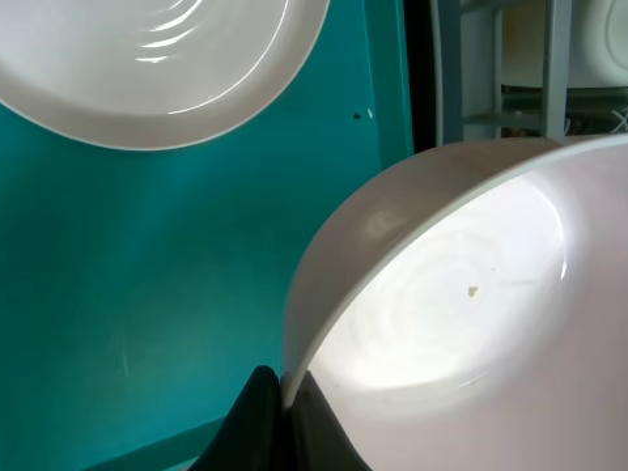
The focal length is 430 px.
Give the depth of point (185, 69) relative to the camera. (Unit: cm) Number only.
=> 21
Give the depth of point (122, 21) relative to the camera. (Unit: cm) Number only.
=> 19
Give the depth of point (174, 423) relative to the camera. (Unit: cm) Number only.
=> 27
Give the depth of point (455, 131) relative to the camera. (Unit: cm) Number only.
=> 23
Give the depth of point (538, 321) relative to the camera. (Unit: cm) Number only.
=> 14
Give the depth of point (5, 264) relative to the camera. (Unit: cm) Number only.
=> 21
